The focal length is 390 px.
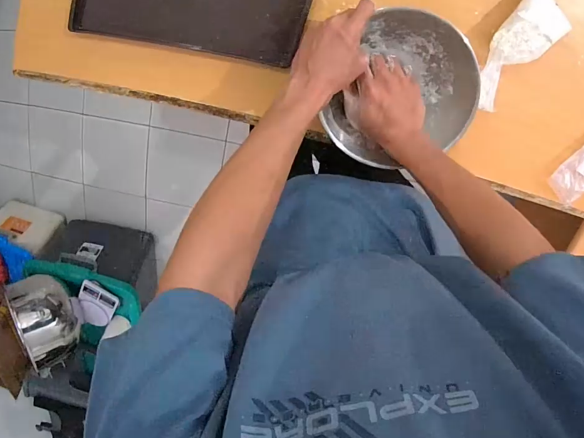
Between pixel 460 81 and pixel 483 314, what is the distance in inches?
14.05

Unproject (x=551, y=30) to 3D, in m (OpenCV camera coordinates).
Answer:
(0.377, -0.289, 0.429)

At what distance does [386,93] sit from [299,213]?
0.192 metres

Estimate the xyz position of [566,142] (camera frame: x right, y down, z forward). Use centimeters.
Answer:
(49.2, -14.0, 55.9)

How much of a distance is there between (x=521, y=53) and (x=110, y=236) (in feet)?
4.701

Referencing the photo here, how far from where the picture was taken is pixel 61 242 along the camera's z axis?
1264 mm

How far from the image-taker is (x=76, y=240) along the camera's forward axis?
4.301 ft

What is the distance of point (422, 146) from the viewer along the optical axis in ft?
1.475

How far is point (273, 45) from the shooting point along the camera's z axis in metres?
0.500

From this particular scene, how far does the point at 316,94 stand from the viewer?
413 mm

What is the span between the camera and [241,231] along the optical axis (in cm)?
33.2

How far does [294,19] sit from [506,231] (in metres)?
0.385

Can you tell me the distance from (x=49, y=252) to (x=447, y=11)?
1364 millimetres

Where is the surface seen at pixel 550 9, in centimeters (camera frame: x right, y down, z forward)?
(37.0, -31.8, 41.5)

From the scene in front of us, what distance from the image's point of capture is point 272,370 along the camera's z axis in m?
0.256

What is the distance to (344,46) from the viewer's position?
0.407 metres

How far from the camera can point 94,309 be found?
3.677 feet
